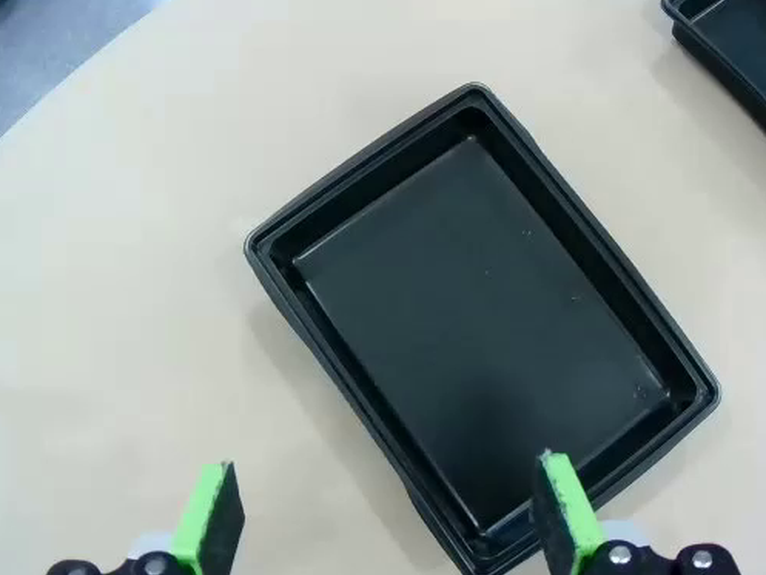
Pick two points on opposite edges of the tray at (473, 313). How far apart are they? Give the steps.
Real span ~ 13.4 cm
Edges: (358, 415), (608, 237)
Span in pixels = sqrt((608 - 358)**2 + (415 - 237)**2) = 307 px
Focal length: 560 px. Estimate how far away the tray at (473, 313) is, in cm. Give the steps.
Distance from the camera = focal length * real span / span in pixels = 560 * 13.4 / 307 = 24.4 cm
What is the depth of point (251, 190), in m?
0.289
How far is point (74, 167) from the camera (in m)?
0.308
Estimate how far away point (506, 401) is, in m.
0.253
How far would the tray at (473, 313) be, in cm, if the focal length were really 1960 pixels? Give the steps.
Distance from the camera = focal length * real span / span in pixels = 1960 * 13.4 / 307 = 85.6 cm
